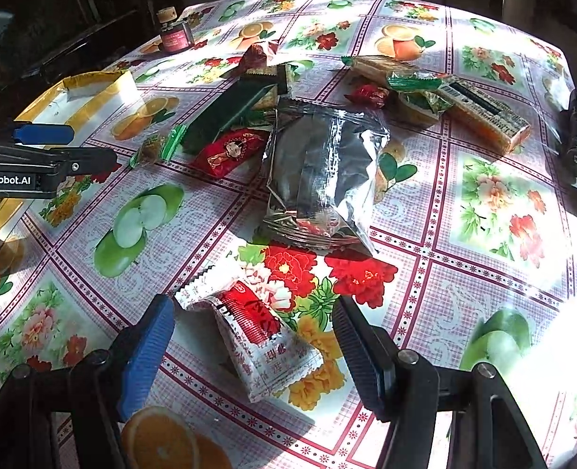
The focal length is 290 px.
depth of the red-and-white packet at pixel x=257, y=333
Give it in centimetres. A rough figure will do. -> Around 12 centimetres.
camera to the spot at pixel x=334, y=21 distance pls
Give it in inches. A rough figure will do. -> Around 14 inches.
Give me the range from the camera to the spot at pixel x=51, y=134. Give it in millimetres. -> Around 178 millimetres.
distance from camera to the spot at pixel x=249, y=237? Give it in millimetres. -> Around 177 millimetres.
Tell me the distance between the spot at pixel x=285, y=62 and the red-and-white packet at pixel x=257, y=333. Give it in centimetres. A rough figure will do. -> Around 33 centimetres.
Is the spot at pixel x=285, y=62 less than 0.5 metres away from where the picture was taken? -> Yes.
